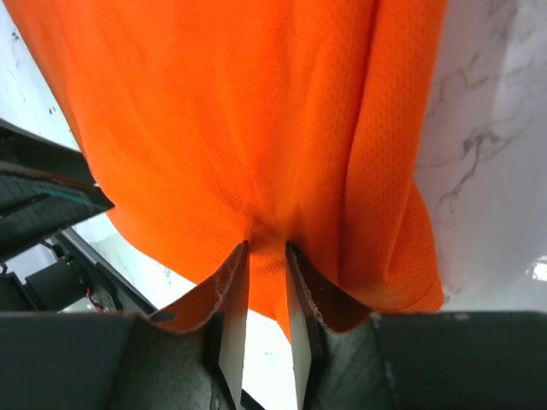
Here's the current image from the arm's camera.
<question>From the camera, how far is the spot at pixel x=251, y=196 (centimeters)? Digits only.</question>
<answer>14.2</answer>
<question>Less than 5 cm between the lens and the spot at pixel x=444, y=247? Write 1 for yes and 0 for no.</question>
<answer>0</answer>
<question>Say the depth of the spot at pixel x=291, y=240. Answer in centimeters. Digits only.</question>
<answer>13.7</answer>
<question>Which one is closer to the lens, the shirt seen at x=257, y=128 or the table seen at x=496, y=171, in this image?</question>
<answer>table</answer>
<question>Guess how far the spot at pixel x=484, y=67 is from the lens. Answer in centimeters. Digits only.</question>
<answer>8.1</answer>
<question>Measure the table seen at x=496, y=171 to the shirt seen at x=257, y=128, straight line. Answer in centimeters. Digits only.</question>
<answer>7.7</answer>
